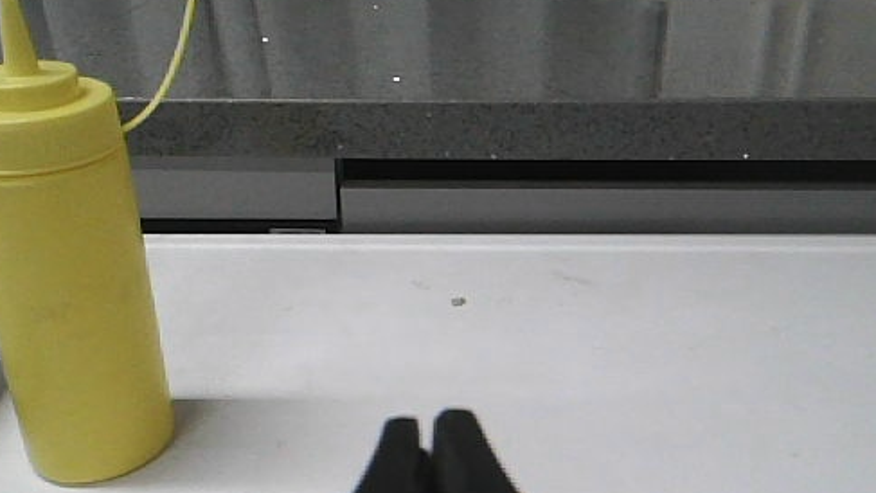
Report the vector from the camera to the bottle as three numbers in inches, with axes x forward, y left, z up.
(12.3, 5.4, 1.4)
